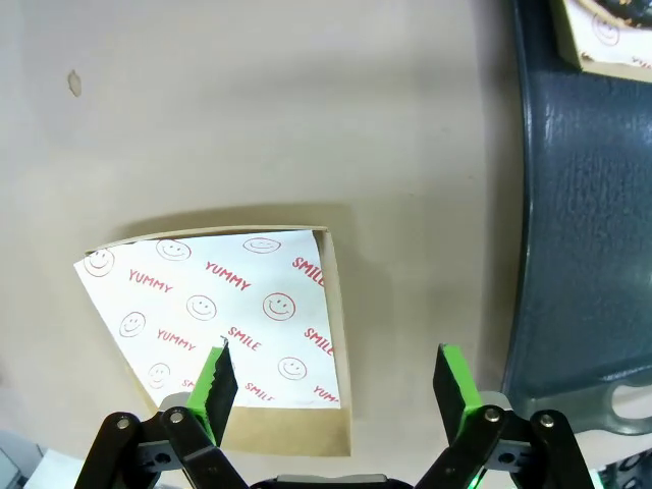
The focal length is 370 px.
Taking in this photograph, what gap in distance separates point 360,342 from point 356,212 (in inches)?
2.97

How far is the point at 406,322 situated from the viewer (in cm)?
19.7

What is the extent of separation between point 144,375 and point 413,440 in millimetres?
184

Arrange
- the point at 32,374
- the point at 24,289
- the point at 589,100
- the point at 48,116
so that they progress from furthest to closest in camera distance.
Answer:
the point at 32,374
the point at 24,289
the point at 48,116
the point at 589,100

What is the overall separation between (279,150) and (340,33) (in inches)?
2.45

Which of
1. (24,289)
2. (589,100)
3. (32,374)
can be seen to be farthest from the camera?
(32,374)

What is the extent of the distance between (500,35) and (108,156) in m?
0.212

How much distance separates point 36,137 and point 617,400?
443 mm

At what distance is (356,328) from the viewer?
20.0cm

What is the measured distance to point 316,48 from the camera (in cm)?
14.9

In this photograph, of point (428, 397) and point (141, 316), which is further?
point (428, 397)

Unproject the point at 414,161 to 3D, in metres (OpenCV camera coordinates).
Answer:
(0.040, -0.043, 0.165)

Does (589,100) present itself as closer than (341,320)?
Yes

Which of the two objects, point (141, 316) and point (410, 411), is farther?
point (410, 411)

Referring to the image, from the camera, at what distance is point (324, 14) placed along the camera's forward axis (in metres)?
0.143

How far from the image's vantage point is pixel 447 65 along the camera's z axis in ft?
0.480

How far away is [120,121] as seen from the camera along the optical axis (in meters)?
0.169

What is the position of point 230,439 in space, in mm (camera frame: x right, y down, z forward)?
(-64, 123, 218)

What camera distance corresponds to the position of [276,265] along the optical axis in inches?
7.27

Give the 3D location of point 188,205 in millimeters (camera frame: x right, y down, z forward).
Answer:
(-72, -25, 183)

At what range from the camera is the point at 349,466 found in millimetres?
249

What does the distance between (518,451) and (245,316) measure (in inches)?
6.22

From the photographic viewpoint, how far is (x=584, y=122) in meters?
0.141
